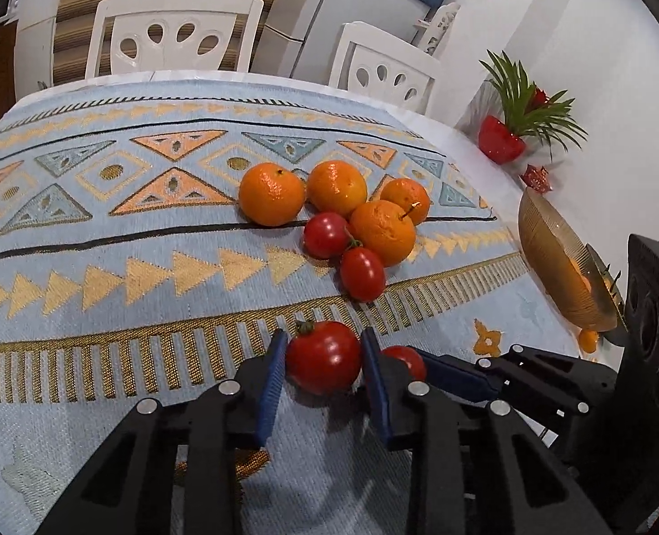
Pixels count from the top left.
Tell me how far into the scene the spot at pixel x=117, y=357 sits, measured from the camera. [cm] 9.1cm
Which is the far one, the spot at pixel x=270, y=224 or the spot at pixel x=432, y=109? the spot at pixel x=432, y=109
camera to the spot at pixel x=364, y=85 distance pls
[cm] 59.0cm
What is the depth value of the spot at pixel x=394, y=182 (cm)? 21.0cm
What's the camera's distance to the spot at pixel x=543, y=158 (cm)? 63.4cm
